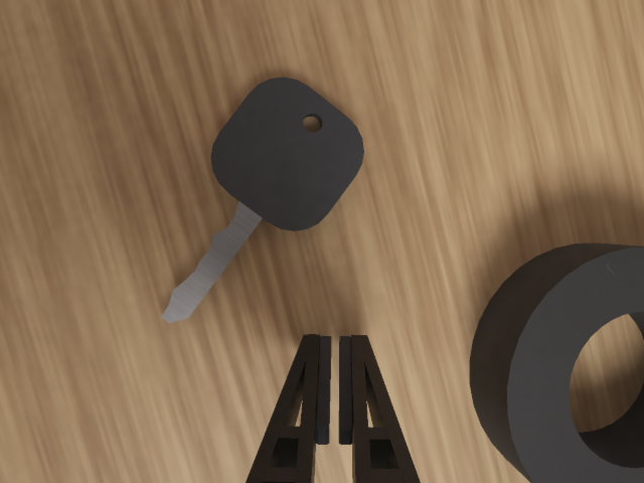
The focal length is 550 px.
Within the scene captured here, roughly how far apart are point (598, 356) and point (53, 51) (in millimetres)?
136

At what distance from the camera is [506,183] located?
0.12m

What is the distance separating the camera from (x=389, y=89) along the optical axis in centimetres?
11.9

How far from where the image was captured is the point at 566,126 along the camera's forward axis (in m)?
0.12

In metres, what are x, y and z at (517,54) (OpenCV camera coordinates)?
(0.044, -0.042, 0.122)

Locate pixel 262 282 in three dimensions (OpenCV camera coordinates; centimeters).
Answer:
(-1.3, 0.9, 11.7)

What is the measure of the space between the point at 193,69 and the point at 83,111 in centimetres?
2.4

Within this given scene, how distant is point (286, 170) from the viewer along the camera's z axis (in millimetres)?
113

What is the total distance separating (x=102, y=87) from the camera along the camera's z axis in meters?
0.11

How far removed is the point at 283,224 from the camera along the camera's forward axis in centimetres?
11.4

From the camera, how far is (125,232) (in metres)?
0.11

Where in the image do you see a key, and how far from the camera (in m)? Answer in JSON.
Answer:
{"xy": [274, 173], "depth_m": 0.113}

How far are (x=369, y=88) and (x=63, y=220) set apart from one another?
6.9 centimetres

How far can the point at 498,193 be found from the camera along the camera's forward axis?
123mm

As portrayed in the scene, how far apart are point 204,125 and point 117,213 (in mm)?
25
